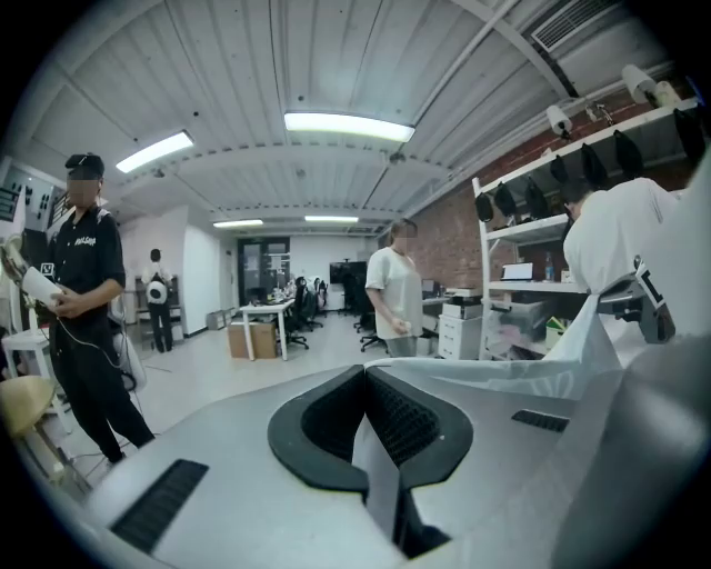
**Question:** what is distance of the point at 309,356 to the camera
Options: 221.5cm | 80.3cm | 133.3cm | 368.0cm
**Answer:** 221.5cm

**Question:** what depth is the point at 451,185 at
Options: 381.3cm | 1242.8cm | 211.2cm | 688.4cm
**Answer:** 211.2cm

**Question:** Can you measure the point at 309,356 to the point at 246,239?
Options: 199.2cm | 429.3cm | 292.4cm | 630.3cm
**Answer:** 429.3cm

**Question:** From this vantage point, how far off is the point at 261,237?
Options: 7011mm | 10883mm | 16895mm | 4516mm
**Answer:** 4516mm

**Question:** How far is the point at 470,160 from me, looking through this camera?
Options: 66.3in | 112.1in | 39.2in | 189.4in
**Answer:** 66.3in

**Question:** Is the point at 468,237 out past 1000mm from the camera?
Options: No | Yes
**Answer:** Yes

